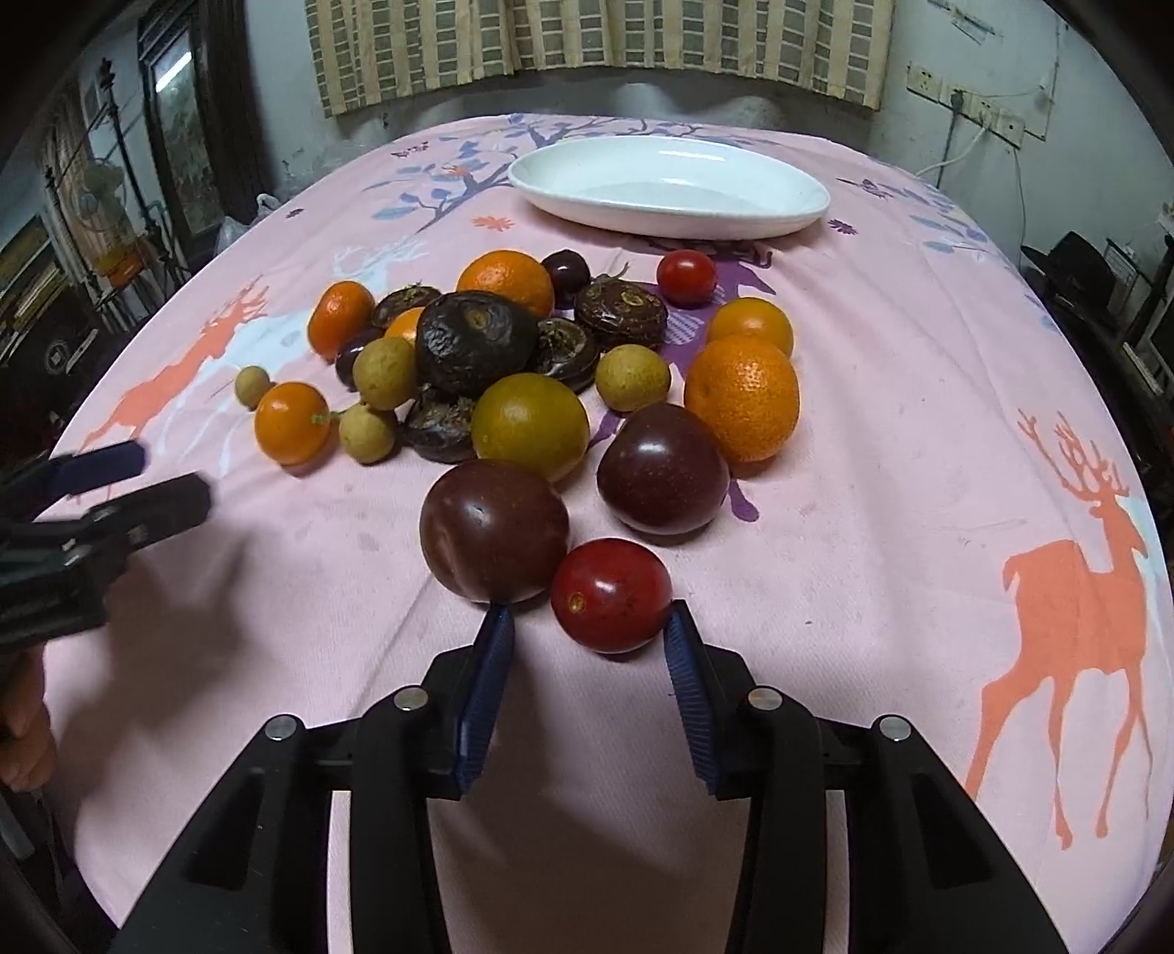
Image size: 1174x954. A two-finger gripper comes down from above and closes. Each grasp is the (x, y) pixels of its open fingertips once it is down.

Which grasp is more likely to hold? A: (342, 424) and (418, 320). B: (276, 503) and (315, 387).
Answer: B

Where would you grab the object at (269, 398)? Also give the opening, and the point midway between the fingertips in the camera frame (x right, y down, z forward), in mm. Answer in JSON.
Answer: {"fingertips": [[257, 505], [343, 379]], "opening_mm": 71, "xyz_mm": [-125, -27, 165]}

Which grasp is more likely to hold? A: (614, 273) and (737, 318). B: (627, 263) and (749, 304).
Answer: B

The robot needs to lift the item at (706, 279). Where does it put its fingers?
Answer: [[644, 270], [731, 292]]

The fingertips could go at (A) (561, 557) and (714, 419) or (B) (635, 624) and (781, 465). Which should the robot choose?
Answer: A

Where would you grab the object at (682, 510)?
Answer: [[564, 477], [756, 506]]

